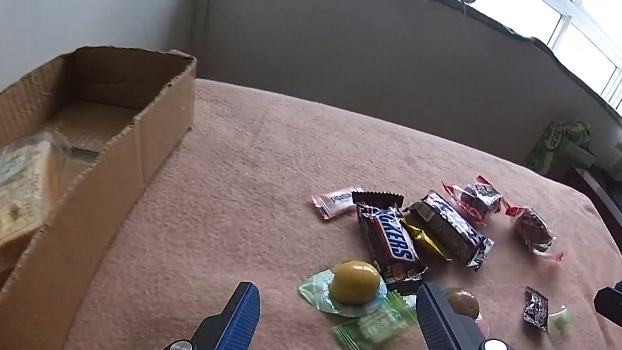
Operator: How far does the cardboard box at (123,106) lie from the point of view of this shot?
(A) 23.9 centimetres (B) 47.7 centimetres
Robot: (A)
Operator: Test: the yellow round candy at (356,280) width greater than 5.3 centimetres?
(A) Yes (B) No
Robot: (B)
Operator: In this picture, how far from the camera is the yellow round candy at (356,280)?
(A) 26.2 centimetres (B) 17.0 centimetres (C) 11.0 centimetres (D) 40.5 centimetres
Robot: (B)
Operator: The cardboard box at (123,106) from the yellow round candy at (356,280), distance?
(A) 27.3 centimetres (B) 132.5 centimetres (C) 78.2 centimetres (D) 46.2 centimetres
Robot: (A)
